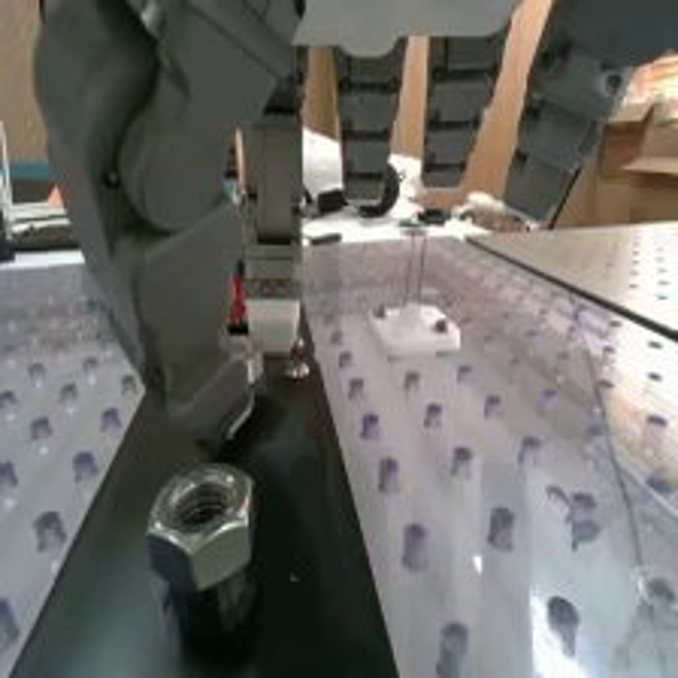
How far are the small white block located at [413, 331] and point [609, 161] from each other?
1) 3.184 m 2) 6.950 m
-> 1) 3.184 m
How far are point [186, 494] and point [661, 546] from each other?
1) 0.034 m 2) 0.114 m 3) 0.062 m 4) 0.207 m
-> 2) 0.114 m
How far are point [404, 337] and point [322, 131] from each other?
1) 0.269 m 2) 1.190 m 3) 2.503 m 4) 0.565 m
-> 3) 2.503 m
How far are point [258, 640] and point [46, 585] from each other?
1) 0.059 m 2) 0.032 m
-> 1) 0.059 m
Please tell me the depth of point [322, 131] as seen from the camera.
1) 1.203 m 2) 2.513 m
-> 2) 2.513 m
